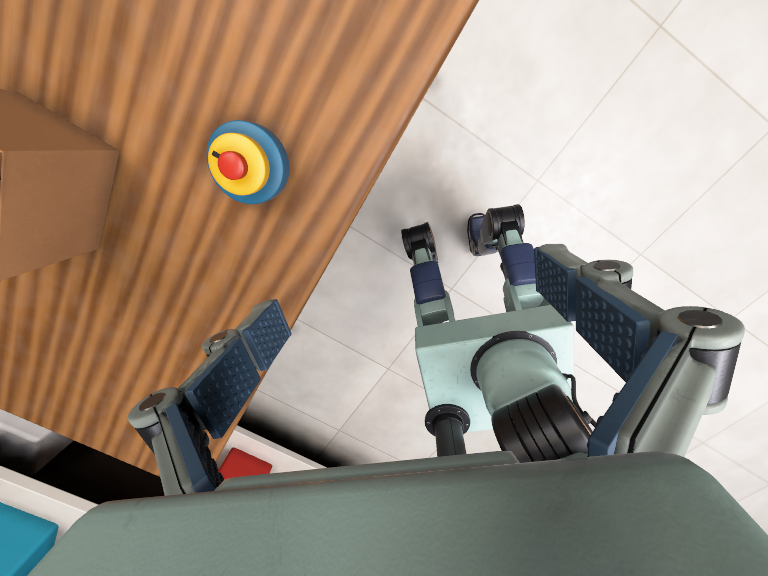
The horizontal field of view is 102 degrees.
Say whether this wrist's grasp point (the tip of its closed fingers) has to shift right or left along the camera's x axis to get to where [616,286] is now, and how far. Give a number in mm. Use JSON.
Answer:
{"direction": "right", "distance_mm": 70}

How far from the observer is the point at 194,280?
2.172 ft

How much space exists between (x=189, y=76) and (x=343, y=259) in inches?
41.11

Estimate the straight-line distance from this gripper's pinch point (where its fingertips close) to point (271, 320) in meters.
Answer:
0.07

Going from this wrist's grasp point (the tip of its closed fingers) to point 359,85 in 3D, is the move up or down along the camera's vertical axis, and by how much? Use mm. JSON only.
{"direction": "up", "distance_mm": 325}

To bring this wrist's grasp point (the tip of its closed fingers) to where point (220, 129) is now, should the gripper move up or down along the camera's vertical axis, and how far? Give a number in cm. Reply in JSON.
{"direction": "up", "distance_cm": 26.0}

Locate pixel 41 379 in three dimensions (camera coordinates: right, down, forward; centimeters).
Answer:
(-90.1, 24.1, 81.9)

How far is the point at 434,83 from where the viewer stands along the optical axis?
1.20 meters

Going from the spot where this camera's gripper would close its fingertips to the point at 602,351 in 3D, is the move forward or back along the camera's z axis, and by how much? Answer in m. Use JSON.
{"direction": "back", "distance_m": 0.062}

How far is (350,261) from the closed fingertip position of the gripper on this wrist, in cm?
137.3

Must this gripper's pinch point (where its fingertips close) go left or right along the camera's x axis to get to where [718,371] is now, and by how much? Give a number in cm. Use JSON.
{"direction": "right", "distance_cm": 7.4}

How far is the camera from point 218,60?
1.623 feet

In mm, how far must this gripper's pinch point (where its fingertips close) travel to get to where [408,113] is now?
444

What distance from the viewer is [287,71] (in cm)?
49.4

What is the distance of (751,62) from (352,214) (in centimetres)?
159.8

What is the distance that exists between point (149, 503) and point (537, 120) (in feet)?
4.94

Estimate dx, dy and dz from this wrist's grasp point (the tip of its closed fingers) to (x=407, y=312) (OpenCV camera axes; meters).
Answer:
(0.112, 0.124, 1.447)

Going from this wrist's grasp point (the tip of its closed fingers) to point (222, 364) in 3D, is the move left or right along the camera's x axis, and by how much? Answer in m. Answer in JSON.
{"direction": "left", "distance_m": 0.075}

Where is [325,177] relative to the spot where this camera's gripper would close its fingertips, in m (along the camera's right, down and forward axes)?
(-0.114, -0.201, 0.385)

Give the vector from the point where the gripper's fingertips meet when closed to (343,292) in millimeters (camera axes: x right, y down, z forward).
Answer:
(-217, 20, 1428)
